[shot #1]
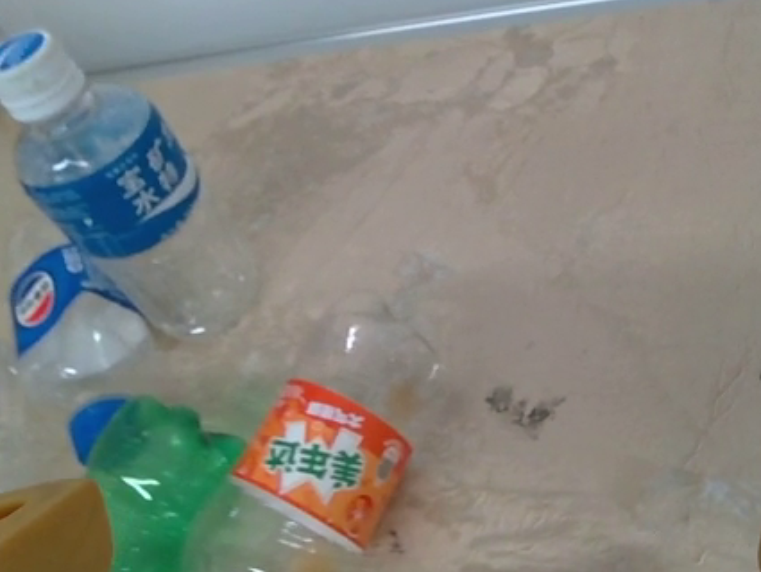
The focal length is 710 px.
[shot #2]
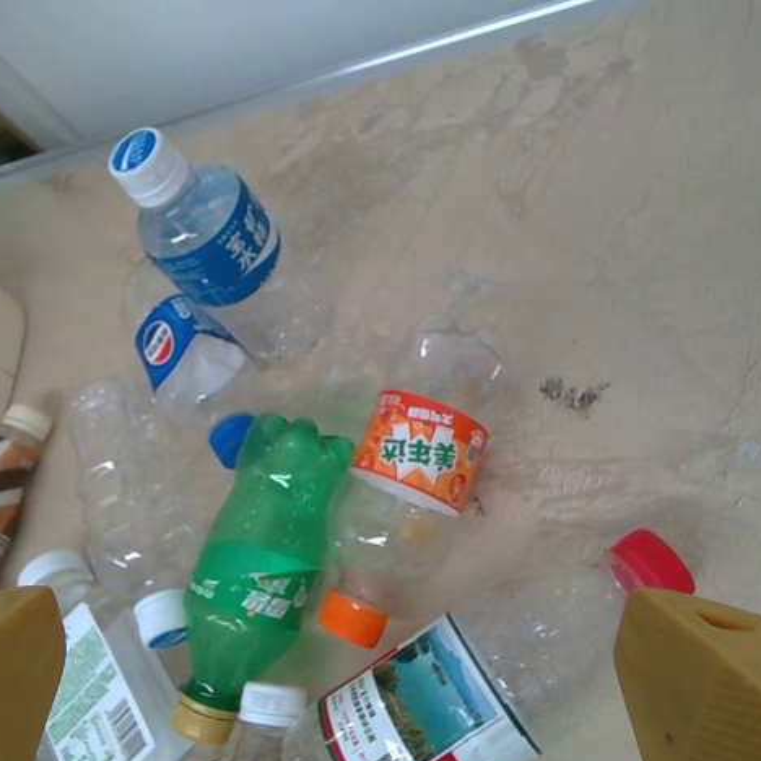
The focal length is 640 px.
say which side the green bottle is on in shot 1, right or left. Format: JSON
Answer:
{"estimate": "left"}
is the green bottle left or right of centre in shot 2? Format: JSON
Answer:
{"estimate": "left"}
